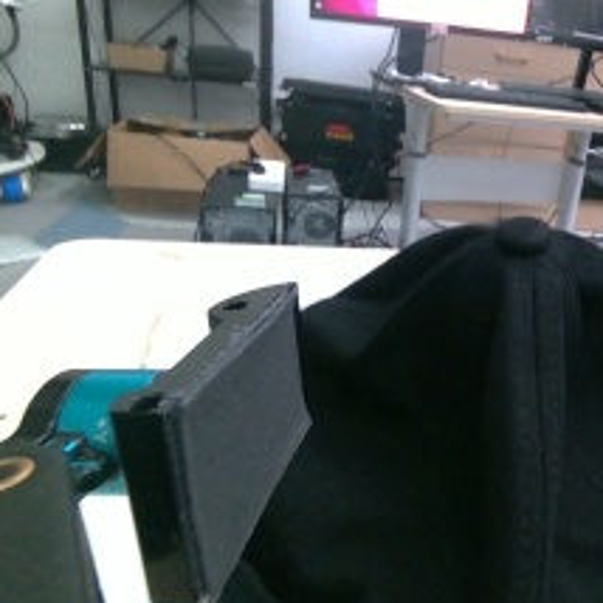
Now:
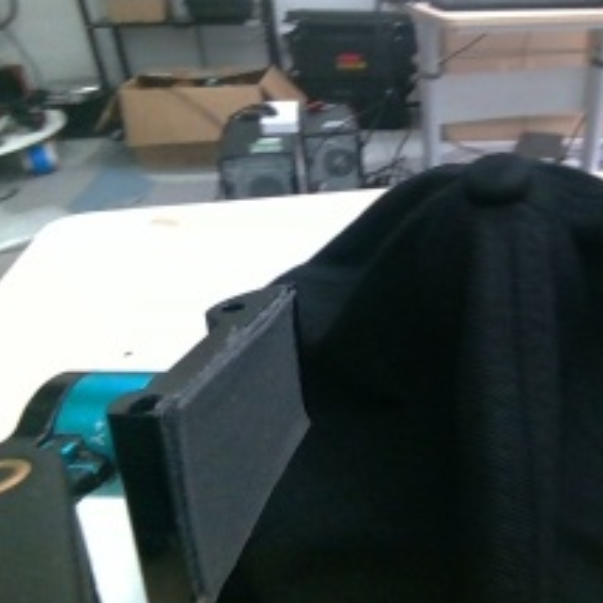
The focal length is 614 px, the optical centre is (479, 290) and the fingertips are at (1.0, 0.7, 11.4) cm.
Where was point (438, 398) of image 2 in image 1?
[455, 415]
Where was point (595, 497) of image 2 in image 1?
[578, 512]
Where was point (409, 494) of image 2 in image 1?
[424, 493]
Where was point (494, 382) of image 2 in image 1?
[517, 396]
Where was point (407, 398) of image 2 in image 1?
[426, 414]
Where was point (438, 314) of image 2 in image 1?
[464, 341]
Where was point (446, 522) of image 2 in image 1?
[456, 517]
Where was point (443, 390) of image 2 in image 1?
[461, 407]
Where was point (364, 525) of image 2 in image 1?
[379, 516]
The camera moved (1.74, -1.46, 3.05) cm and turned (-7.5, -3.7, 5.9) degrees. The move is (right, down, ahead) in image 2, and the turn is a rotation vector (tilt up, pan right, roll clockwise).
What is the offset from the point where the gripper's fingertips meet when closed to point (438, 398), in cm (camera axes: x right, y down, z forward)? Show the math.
In image 1: (455, 415)
Lens distortion: small
Without the rotation = (455, 415) rotated by (7.5, 3.7, -5.9) degrees = (503, 333)
Shift in x = 503 - 438 = 65 px
Pixels from centre = 503 - 479 = 24 px
Depth = (focal length · move right - pixels from centre · move ahead) / shift = (614 · 1.74 - 24 · 3.05) / 65 = (1068.36 - 73.2) / 65 = 995.16 / 65 = 15.3 cm
Right of the camera = (x - centre x) · depth / focal length = (438 - 479) · 15.3 / 614 = -1.0 cm
Down from the camera = (y - centre y) · depth / focal length = (398 - 290) · 15.3 / 614 = 2.7 cm
From the fingertips = (right, down, depth) - fingertips = (-1.0, 2.7, 15.3) - (1.0, 0.7, 11.4) = (-2.0, 2.0, 3.9) cm
Between the fingers? no
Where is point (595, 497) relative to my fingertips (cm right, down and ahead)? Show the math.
In image 1: (578, 512)
Lens distortion: small
Without the rotation = (578, 512) rotated by (7.5, 3.7, -5.9) degrees = (633, 414)
Shift in y = 414 - 497 = -83 px
Pixels from centre = 414 - 290 = 124 px
Depth = (focal length · move down - pixels from centre · move ahead) / shift = (614 · (-1.46) - 124 · 3.05) / (-83) = (-896.44 - 378.2) / (-83) = -1274.64 / (-83) = 15.4 cm
Right of the camera = (x - centre x) · depth / focal length = (595 - 479) · 15.4 / 614 = 2.9 cm
Down from the camera = (y - centre y) · depth / focal length = (497 - 290) · 15.4 / 614 = 5.2 cm
From the fingertips = (right, down, depth) - fingertips = (2.9, 5.2, 15.4) - (1.0, 0.7, 11.4) = (1.9, 4.5, 4.0) cm
Between the fingers? no
